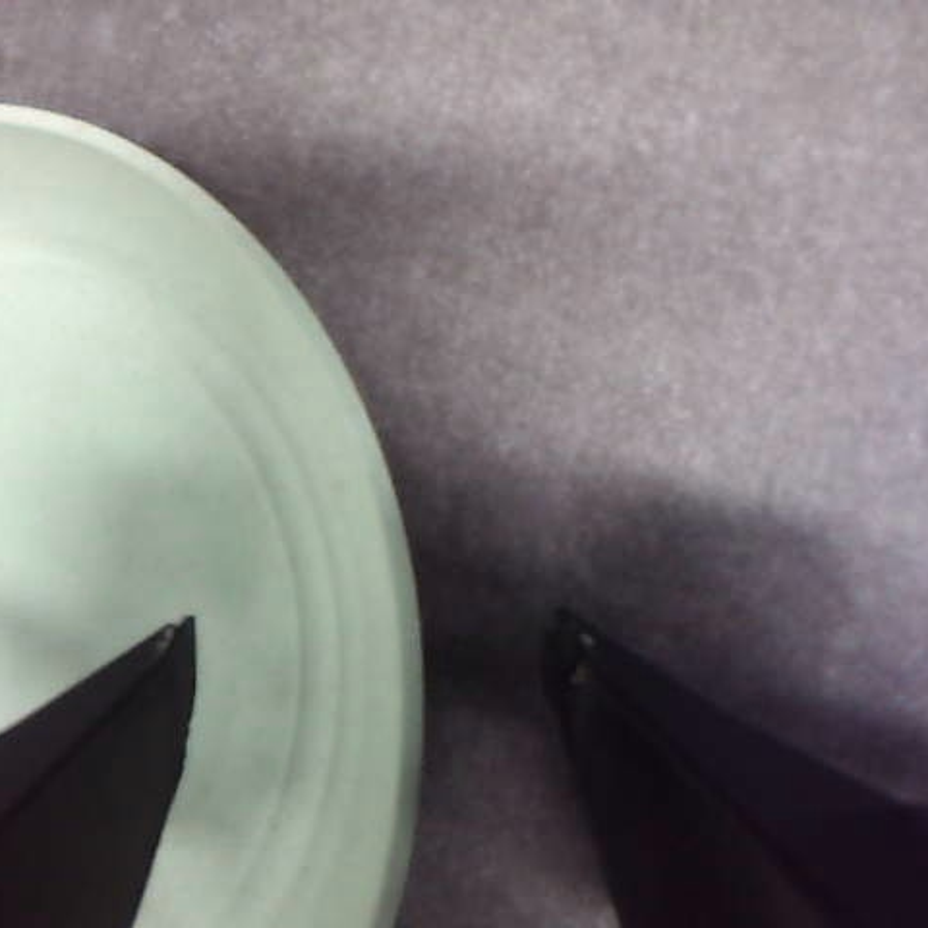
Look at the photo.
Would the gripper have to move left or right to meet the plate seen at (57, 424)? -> Left
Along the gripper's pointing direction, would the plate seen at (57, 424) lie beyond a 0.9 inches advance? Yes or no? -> Yes
